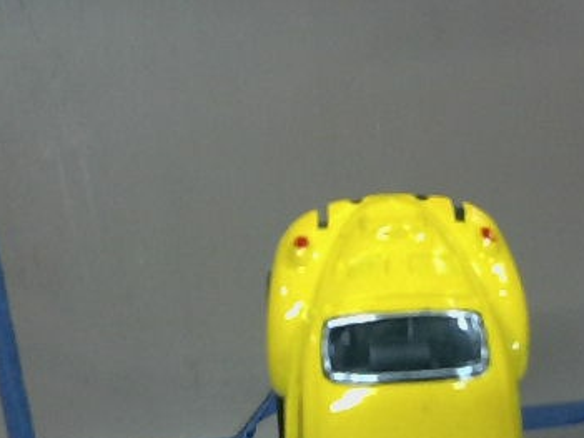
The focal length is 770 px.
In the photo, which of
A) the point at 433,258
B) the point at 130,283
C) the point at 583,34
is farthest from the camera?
the point at 130,283

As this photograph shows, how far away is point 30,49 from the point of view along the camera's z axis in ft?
0.906

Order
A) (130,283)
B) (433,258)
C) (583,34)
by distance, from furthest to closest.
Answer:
1. (130,283)
2. (583,34)
3. (433,258)

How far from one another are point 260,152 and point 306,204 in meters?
0.025

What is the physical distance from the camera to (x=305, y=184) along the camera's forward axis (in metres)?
0.279

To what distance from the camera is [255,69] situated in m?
0.273

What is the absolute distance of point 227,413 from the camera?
29.6 centimetres

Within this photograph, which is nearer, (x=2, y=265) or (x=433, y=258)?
(x=433, y=258)

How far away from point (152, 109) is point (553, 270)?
0.516ft

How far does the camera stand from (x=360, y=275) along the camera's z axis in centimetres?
13.7

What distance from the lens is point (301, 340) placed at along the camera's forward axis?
13.9cm

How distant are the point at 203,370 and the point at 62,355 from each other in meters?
0.053

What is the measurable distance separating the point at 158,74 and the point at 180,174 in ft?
0.117

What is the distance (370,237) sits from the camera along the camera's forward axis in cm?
14.3

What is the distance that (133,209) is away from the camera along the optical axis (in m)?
0.284

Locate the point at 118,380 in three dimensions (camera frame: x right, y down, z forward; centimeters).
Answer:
(-6.5, 6.1, 29.5)

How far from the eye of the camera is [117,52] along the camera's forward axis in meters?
0.275

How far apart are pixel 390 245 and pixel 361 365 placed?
24 mm

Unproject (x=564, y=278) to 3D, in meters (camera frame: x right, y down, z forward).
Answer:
(0.102, 0.022, 0.280)

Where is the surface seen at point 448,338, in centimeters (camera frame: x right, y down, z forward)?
(2.7, 2.0, 13.0)

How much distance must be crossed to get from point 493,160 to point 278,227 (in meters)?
0.082

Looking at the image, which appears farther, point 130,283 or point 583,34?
point 130,283

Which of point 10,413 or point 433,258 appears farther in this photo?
point 10,413
